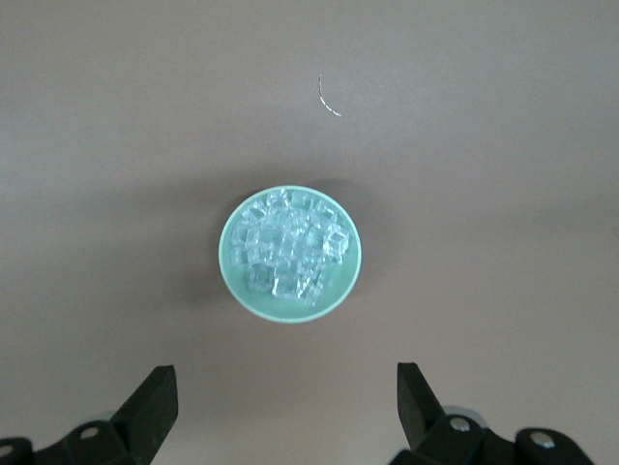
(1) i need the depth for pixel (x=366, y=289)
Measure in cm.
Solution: Approximately 41.8 cm.
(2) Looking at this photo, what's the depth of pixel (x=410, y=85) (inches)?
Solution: Approximately 14.5 in.
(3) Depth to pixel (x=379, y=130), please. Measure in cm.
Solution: Approximately 37.8 cm.
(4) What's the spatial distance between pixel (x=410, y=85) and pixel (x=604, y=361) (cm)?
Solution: Approximately 40.0 cm.
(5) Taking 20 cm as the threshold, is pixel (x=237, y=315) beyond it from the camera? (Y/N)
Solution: Y.
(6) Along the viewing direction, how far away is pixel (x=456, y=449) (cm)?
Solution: Approximately 9.3 cm.
